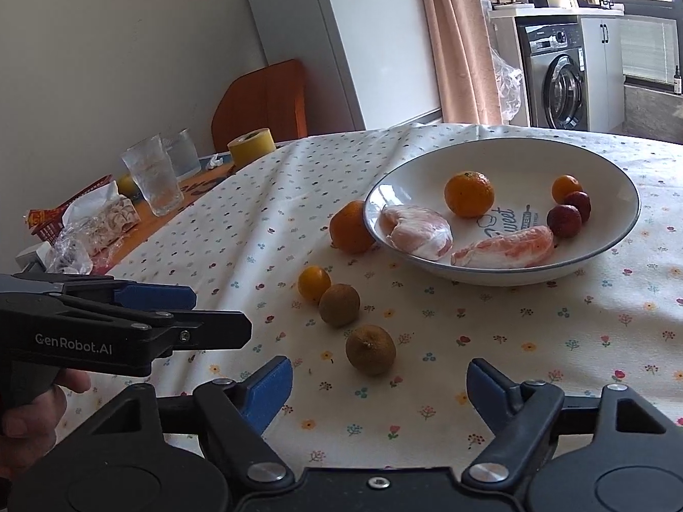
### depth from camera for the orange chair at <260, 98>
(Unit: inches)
46.3

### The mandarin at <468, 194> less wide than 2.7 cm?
nope

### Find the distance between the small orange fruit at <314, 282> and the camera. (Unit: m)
0.257

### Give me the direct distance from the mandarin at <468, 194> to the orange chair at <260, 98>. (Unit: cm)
115.0

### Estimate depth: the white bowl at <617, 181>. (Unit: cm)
24.2

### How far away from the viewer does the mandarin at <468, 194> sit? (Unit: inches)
11.1

